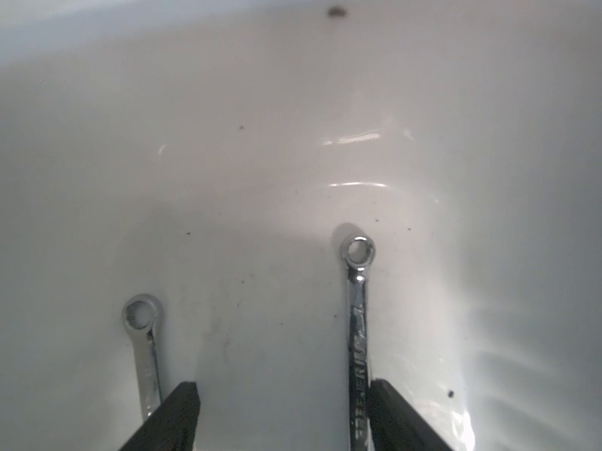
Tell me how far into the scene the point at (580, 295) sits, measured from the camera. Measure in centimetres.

approx. 10.5 cm

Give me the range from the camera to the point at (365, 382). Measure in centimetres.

approx. 9.6 cm

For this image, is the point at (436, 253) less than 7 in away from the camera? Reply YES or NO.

YES

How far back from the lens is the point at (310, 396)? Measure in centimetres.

approx. 9.5 cm

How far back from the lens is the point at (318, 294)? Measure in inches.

approx. 3.9 in

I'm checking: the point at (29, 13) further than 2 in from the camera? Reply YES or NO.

YES

